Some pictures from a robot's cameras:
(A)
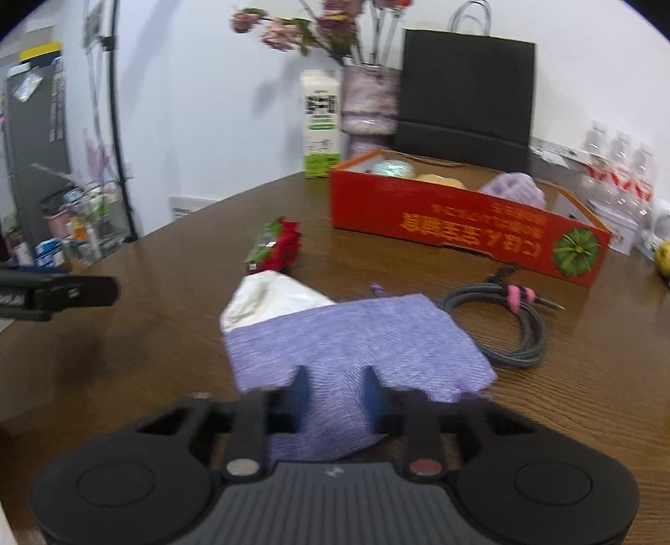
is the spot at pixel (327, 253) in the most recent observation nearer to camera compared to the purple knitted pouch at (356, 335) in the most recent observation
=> No
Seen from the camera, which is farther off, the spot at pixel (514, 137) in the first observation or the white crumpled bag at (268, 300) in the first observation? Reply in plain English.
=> The farther one is the spot at pixel (514, 137) in the first observation.
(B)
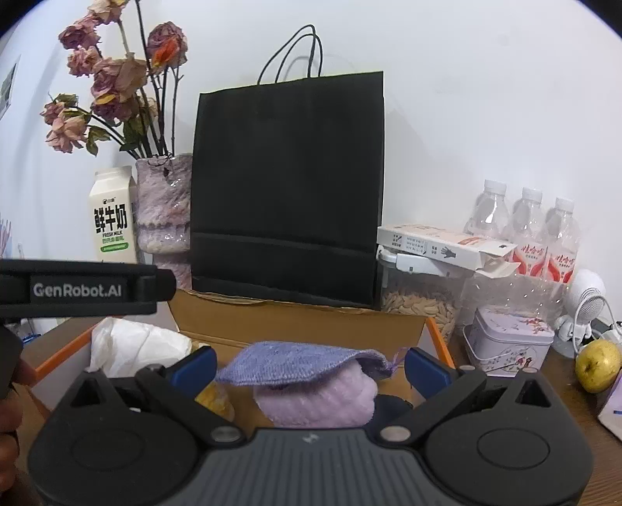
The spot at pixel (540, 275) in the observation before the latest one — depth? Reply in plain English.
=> 0.288 meters, roughly.
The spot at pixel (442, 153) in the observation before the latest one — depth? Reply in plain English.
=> It's 0.505 meters away.
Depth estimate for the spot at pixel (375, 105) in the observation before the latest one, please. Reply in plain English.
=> It's 0.508 meters away.
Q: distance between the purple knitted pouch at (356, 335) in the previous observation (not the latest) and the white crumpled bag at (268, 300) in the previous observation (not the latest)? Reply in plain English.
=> ~0.072 meters
